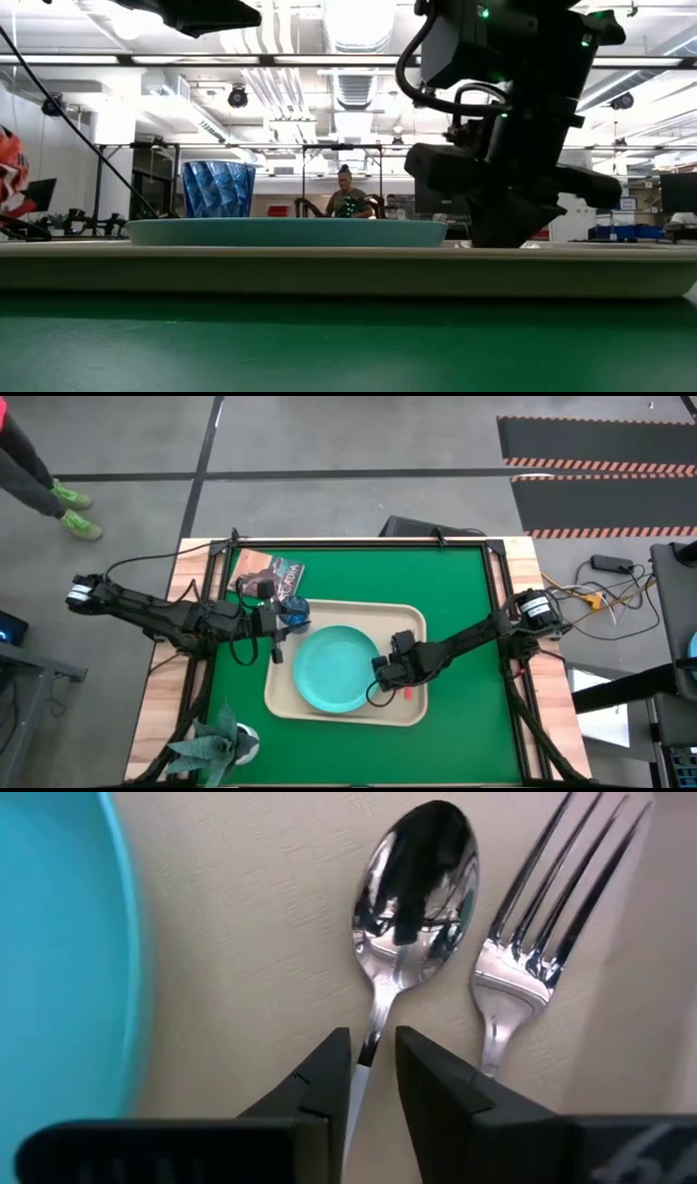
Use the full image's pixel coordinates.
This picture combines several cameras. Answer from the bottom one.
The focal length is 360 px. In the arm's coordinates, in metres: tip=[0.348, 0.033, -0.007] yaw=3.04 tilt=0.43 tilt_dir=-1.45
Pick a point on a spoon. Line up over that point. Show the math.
Spoon: pixel (409, 895)
Going straight down, the gripper lands at: (380, 1047)
Error right in the picture ≈ 0.009 m
Error up in the picture ≈ 0.044 m
Picture right, in the arm's axes = (cos(yaw), sin(yaw)) = (cos(3.04), sin(3.04)) = (-0.995, 0.101)
Picture up, in the arm's axes = (-sin(yaw), cos(yaw)) = (-0.101, -0.995)
Move = error right · picture right + error up · picture up = 0.009 · (-0.995, 0.101) + 0.044 · (-0.101, -0.995) = (-0.013, -0.043) m
Target = tip + move = (0.348, 0.033) + (-0.013, -0.043) = (0.335, -0.010) m
Length of the move = √((-0.013)² + (-0.043)²) = 0.045 m
Lined up to begin with (within 0.02 m)? 0.045 ≥ 0.02, so no
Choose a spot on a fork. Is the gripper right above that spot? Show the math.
Fork: pixel (512, 986)
Going straight down, the gripper lands at: (380, 1047)
Error right in the picture ≈ 0.040 m
Error up in the picture ≈ 0.018 m
Picture right, in the arm's axes = (cos(yaw), sin(yaw)) = (cos(3.04), sin(3.04)) = (-0.995, 0.101)
Picture up, in the arm's axes = (-sin(yaw), cos(yaw)) = (-0.101, -0.995)
Move = error right · picture right + error up · picture up = 0.040 · (-0.995, 0.101) + 0.018 · (-0.101, -0.995) = (-0.042, -0.014) m
Target = tip + move = (0.348, 0.033) + (-0.042, -0.014) = (0.306, 0.019) m
Length of the move = √((-0.042)² + (-0.014)²) = 0.044 m
Lined up (within 0.02 m)? 0.044 ≥ 0.02, so no
